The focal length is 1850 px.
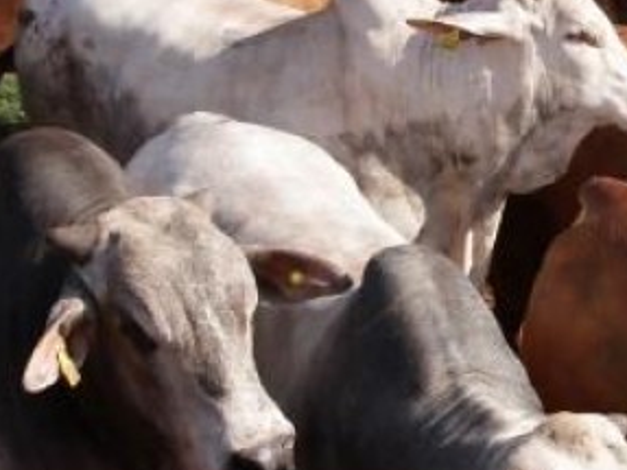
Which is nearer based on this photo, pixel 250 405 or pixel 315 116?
pixel 250 405

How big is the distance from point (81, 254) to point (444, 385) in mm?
999

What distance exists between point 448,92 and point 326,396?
2409 mm

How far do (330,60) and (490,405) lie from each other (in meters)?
2.96

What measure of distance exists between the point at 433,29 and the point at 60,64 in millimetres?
2029

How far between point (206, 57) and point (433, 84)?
99cm

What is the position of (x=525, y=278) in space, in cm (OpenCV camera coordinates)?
(97, 20, 847)

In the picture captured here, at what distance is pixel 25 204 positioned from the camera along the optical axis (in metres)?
5.29

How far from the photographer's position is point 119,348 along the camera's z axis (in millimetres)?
4922

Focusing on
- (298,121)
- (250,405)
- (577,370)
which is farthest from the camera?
(298,121)

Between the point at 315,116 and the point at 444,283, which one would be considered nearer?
the point at 444,283

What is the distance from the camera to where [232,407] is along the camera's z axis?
470 centimetres

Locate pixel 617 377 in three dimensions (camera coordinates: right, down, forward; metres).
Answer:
(1.01, 0.47, 6.09)

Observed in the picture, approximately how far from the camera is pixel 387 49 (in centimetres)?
729

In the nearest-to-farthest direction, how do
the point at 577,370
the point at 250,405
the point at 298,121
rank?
1. the point at 250,405
2. the point at 577,370
3. the point at 298,121

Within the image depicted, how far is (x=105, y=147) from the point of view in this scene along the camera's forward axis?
8.09m

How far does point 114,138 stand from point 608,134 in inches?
82.6

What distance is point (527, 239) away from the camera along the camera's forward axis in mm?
8453

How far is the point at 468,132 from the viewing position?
7276mm

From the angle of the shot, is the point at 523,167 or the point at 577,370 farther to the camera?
the point at 523,167

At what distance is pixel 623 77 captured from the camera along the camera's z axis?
284 inches

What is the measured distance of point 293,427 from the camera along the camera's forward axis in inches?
195

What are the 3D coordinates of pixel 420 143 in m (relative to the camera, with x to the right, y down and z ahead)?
(0.42, -0.36, 7.35)
